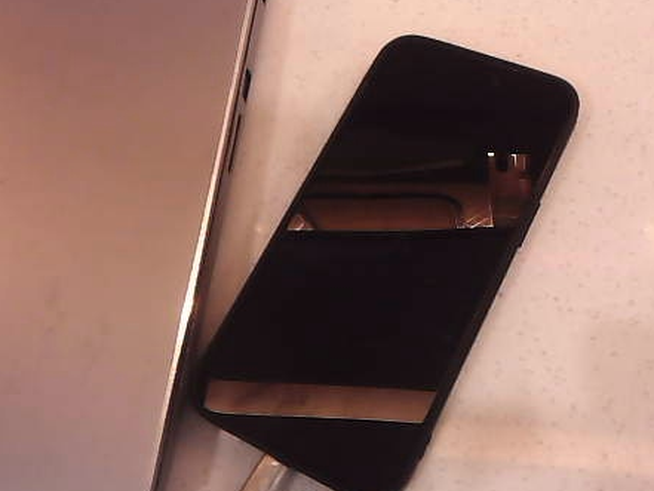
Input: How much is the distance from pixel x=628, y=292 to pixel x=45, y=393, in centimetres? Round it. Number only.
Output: 19
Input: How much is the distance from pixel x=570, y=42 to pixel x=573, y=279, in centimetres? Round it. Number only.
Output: 10
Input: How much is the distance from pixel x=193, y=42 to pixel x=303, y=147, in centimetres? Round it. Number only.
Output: 6
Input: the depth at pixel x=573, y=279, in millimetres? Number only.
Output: 224
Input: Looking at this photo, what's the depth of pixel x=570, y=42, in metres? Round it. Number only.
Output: 0.26
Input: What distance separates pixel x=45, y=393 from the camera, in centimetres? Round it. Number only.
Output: 23
